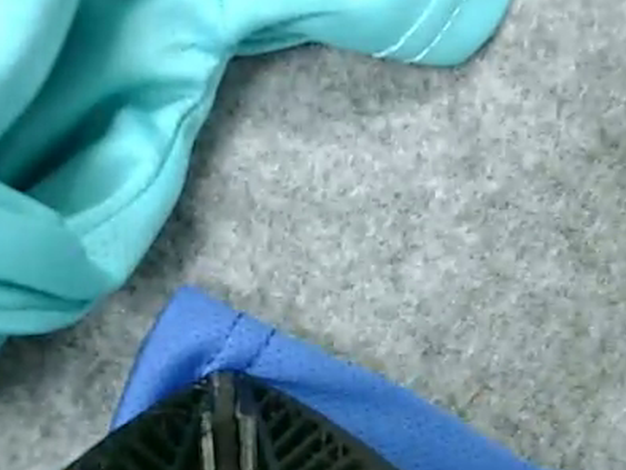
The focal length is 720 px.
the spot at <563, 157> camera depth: 13.9 centimeters
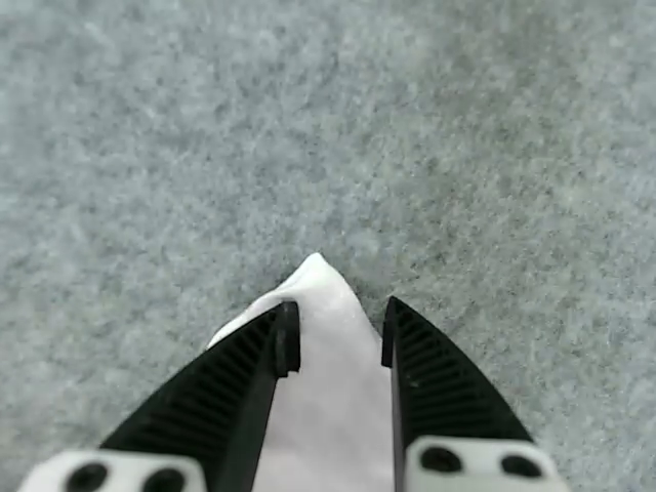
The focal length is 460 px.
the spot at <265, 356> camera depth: 10.8 centimeters
